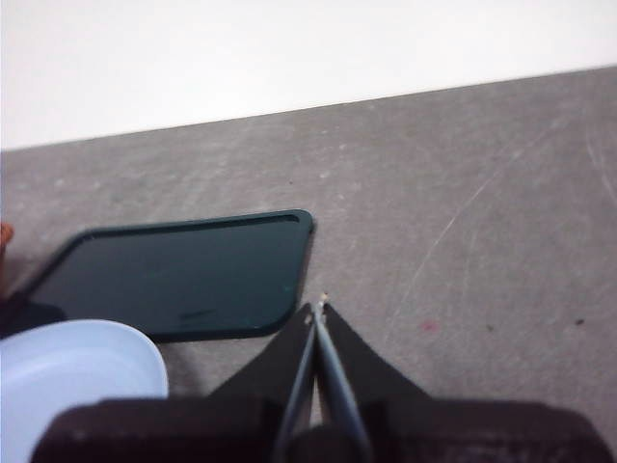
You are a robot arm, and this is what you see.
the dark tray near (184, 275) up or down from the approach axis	down
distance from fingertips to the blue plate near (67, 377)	10.3 inches
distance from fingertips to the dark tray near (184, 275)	10.9 inches
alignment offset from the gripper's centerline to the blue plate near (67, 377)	6.8 inches left and 5.3 inches down
